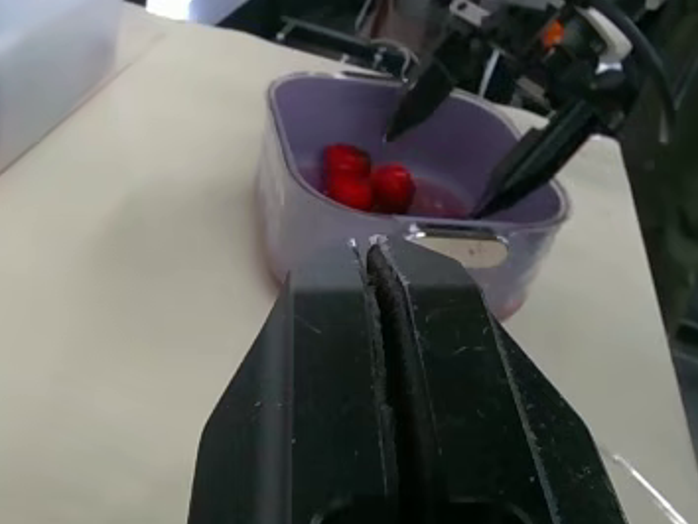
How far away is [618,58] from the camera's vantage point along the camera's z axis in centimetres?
35.2

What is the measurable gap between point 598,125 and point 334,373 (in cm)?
33.2

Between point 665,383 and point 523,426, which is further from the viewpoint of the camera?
point 665,383

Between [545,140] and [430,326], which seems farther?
[545,140]

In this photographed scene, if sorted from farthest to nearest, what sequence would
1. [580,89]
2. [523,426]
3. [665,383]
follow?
[665,383]
[580,89]
[523,426]

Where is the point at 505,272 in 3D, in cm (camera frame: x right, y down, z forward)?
(7.5, 0.5, 38.2)

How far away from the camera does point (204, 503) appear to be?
6.1 centimetres

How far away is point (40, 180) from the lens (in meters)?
0.432

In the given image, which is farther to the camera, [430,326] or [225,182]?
[225,182]

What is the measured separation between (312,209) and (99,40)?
25.0 cm

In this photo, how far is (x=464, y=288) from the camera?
78 millimetres

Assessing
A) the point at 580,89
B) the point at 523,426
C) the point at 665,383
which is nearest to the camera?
the point at 523,426

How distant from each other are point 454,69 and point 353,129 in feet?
0.262

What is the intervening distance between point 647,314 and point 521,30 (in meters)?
0.202

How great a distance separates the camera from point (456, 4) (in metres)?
0.373

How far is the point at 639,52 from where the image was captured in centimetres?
35.3

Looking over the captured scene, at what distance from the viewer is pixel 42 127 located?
1.502ft

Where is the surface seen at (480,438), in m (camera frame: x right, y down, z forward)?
(0.010, 0.014, 0.063)

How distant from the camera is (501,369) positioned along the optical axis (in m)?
0.069

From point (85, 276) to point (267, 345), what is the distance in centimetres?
33.4

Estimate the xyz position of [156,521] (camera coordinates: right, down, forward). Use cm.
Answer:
(-7.1, 9.5, 28.6)

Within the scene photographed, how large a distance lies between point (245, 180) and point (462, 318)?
414mm

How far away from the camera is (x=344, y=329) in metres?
0.071
